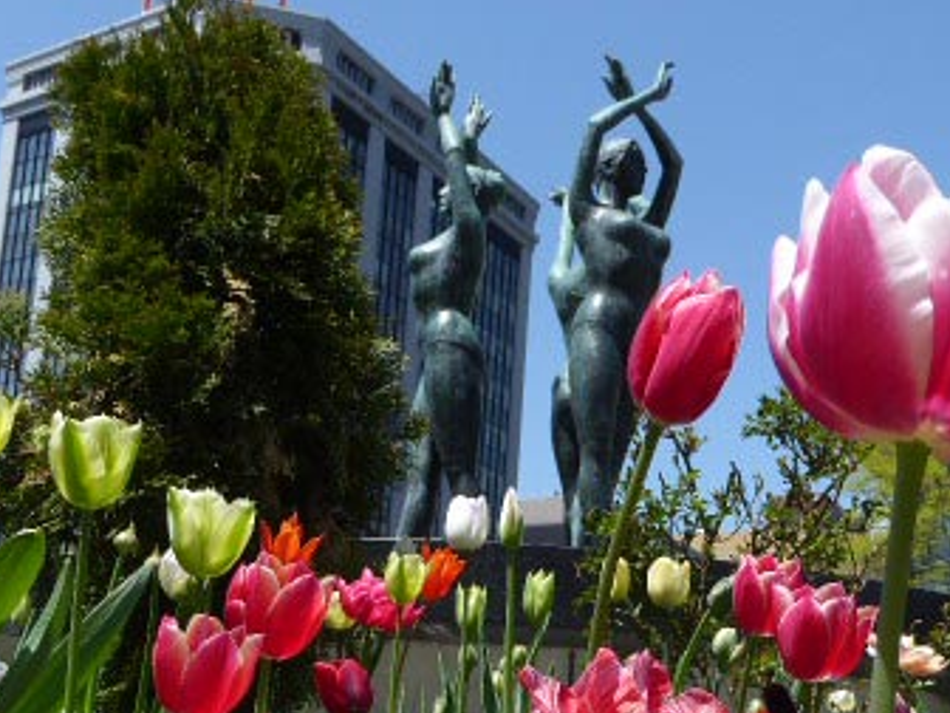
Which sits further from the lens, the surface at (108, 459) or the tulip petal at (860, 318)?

surface at (108, 459)

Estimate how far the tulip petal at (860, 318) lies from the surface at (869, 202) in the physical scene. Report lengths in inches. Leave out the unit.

1.1

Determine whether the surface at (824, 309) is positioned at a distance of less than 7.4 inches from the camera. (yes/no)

No.

